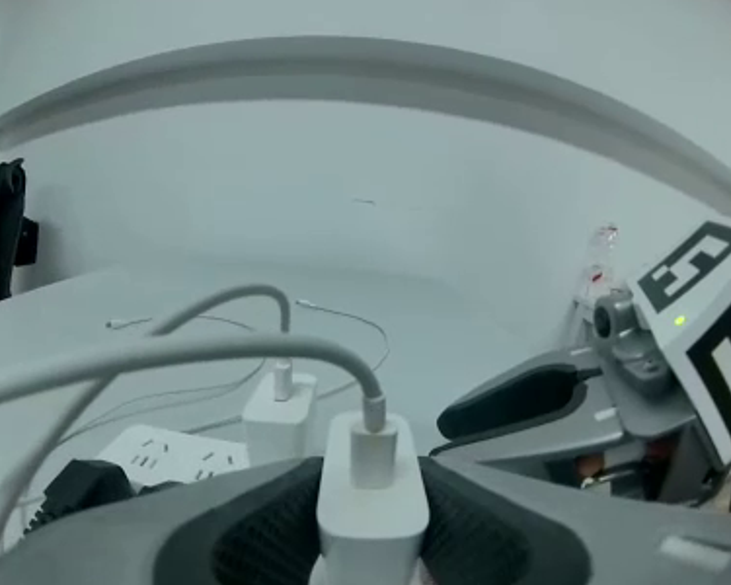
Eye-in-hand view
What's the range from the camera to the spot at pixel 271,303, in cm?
54.8 centimetres

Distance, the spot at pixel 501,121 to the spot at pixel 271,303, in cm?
98.4 centimetres

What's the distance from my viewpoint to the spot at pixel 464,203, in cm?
100.3 centimetres

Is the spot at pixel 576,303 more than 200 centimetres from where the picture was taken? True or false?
false

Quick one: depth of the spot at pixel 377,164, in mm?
998 millimetres

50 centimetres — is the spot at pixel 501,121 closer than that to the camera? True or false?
false

